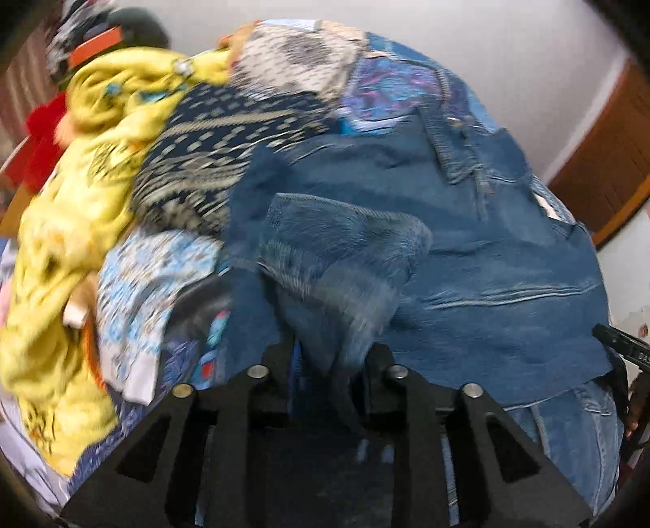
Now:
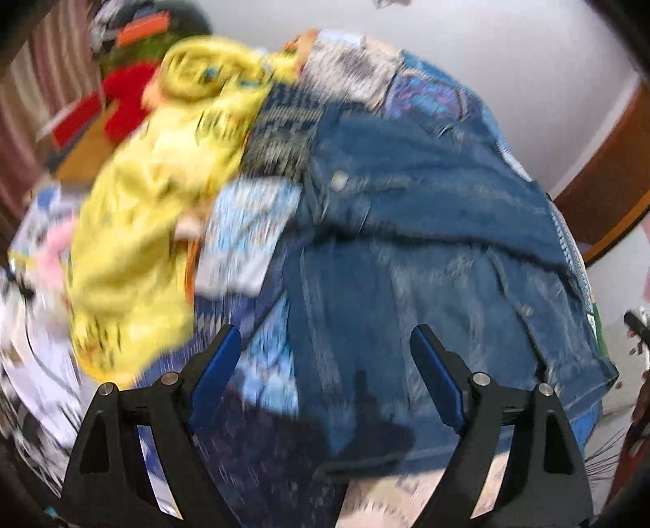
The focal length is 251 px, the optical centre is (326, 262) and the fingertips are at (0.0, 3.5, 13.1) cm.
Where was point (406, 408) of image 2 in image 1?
out of view
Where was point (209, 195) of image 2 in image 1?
[94, 264]
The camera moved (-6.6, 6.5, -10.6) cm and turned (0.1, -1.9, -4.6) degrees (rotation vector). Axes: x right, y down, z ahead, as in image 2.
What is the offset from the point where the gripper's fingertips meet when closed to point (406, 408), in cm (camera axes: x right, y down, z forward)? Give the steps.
Match in image 1: out of view, so can't triangulate
Estimated depth ≈ 14.4 cm
Right of the camera ≈ 5.5 cm
Down from the camera ≈ 10.1 cm
From the fingertips = (right, down, depth) − fingertips = (5.5, 10.1, 14.4) − (0.0, 3.5, 13.1) = (5.5, 6.6, 1.3) cm
Between the fingers? no
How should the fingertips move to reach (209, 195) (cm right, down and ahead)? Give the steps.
Match in image 1: (94, 264)
Lens distortion: too large to triangulate
Estimated depth ≈ 26.9 cm
Right of the camera ≈ -14.0 cm
Down from the camera ≈ -8.0 cm
From the fingertips = (right, down, depth) − fingertips = (-14.0, -8.0, 26.9) − (0.0, 3.5, 13.1) = (-14.0, -11.5, 13.8) cm
Between the fingers? no
